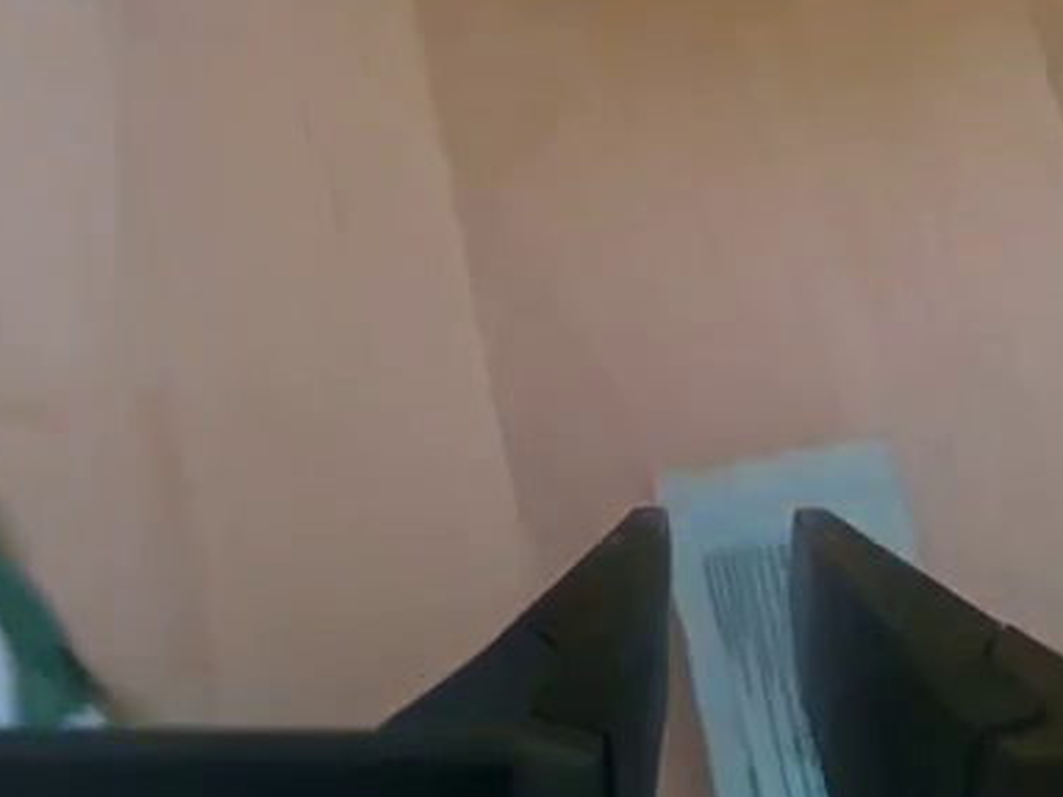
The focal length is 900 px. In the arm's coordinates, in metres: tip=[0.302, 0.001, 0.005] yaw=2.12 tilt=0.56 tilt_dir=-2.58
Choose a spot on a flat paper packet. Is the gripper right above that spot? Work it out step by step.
Flat paper packet: pixel (764, 651)
Spot straight below the gripper: (723, 575)
Error right in the picture ≈ 0.005 m
Error up in the picture ≈ -0.010 m
Picture right, in the arm's axes = (cos(yaw), sin(yaw)) = (cos(2.12), sin(2.12)) = (-0.522, 0.853)
Picture up, in the arm's axes = (-sin(yaw), cos(yaw)) = (-0.853, -0.522)
Move = error right · picture right + error up · picture up = 0.005 · (-0.522, 0.853) + (-0.010) · (-0.853, -0.522) = (0.006, 0.009) m
Target = tip + move = (0.302, 0.001) + (0.006, 0.009) = (0.308, 0.010) m
Distance to move = √(0.006² + 0.009²) = 0.011 m
Lined up (within 0.02 m)? 0.011 < 0.02, so yes
